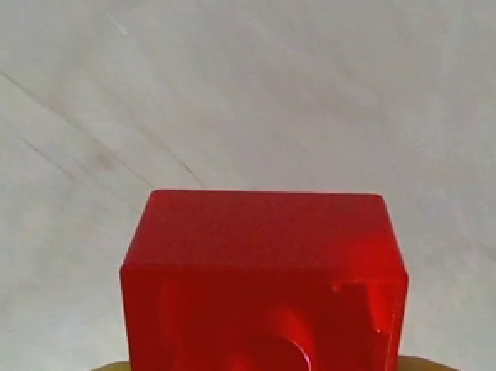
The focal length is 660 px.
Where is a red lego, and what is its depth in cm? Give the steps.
Pixel: (264, 297)
Edge pixels: (131, 370), (394, 370)
Apparent size = 394 − 131 = 263 px
Physical size ≈ 3.0 cm
Depth = focal length × physical size ÷ apparent size = 660 × 3.0 ÷ 263 = 7.5 cm
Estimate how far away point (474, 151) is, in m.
0.139
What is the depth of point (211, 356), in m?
0.074
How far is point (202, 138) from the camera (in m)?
0.144
